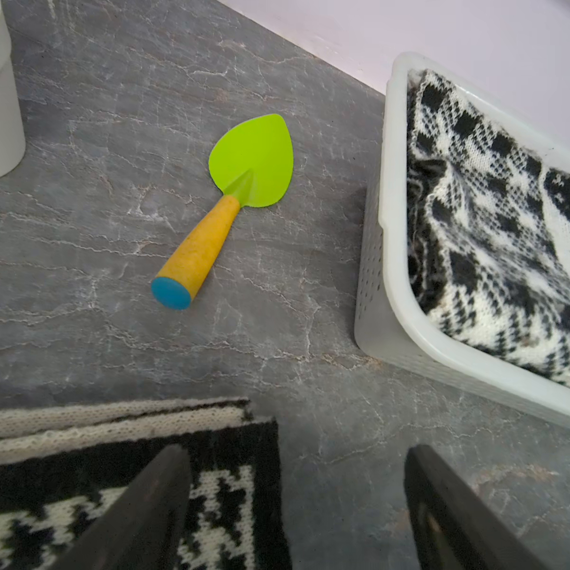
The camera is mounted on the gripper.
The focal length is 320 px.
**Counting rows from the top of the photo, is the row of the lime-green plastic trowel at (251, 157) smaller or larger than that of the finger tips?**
smaller

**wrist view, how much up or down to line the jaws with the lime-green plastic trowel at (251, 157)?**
up 51 mm

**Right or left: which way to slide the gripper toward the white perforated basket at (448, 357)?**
right

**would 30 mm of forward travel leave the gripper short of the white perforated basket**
yep

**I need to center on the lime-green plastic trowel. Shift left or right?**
left

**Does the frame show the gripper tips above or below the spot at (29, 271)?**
below

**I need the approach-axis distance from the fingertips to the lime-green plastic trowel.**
245 mm

